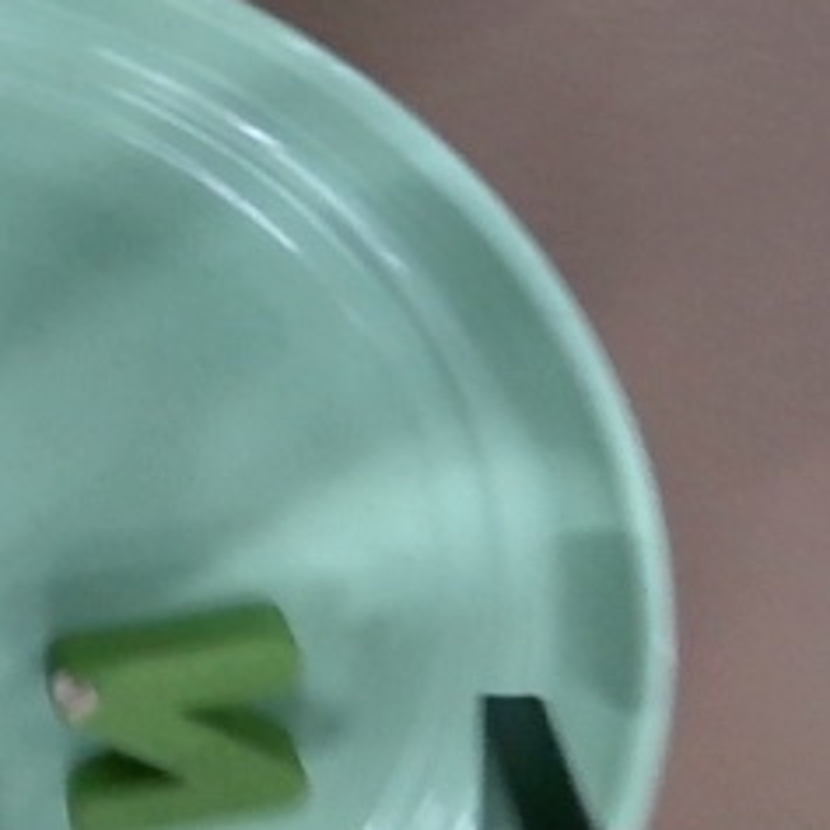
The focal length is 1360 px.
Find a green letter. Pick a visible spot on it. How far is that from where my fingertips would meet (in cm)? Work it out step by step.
Where the fingertips would meet: pixel (198, 751), depth ≈ 16.4 cm
Green letter: pixel (176, 719), depth ≈ 17.0 cm
Ahead = object depth - fingertip depth = 17.0 - 16.4 = 0.6 cm
Right of the fingertips ≈ -0.3 cm
Down from the fingertips ≈ -0.2 cm
Distance = √(ahead² + right² + down²) = √(0.6² + (-0.3)² + (-0.2)²) = 0.7 cm
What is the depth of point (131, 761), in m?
0.176
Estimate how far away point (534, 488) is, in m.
0.161
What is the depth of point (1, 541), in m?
0.163
